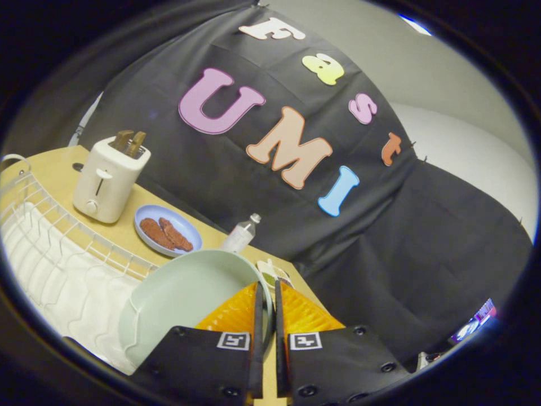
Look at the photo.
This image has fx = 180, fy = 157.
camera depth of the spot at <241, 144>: 738 millimeters
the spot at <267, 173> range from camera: 816 millimeters
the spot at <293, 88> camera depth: 725 millimeters
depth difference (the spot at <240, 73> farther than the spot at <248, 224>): 116 millimeters
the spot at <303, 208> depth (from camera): 933 millimeters
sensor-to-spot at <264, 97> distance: 698 millimeters
